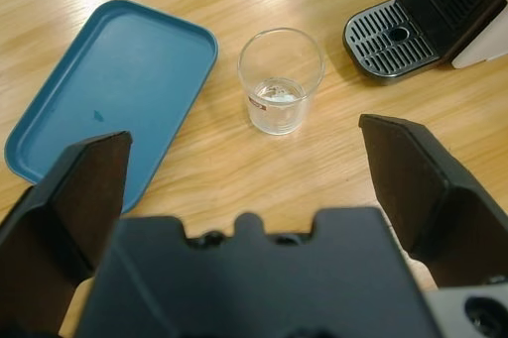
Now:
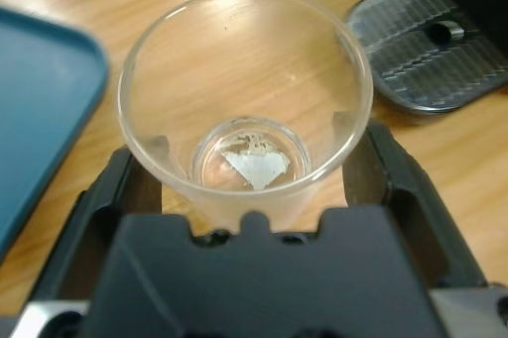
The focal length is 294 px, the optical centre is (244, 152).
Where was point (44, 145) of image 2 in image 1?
[184, 88]
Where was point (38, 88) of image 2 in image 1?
[178, 59]
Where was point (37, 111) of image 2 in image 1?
[179, 71]
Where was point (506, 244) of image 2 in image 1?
hidden
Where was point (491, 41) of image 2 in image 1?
[427, 38]
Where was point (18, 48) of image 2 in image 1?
[164, 36]
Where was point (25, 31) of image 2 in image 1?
[167, 26]
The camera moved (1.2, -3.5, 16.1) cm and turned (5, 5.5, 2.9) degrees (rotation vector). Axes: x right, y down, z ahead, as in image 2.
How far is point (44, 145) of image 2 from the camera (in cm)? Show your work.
Same point in image 1: (184, 88)
Lens distortion: small
Without the rotation = (184, 88) rotated by (-5, -5.5, -2.9) degrees = (152, 117)
Shift in x = 152 - 44 = 108 px
Pixels from centre = 152 - 244 = -92 px
Depth = (focal length * move right - pixels from centre * move ahead) / shift = (294 * 1.2 - (-92) * 16.1) / 108 = (352.8 - (-1481.2)) / 108 = 1834 / 108 = 17.0 cm
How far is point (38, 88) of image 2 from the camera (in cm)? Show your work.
Same point in image 1: (178, 59)
Lens distortion: small
Without the rotation = (178, 59) rotated by (-5, -5.5, -2.9) degrees = (145, 89)
Shift in x = 145 - 38 = 107 px
Pixels from centre = 145 - 244 = -99 px
Depth = (focal length * move right - pixels from centre * move ahead) / shift = (294 * 1.2 - (-99) * 16.1) / 107 = (352.8 - (-1593.9)) / 107 = 1946.7 / 107 = 18.2 cm
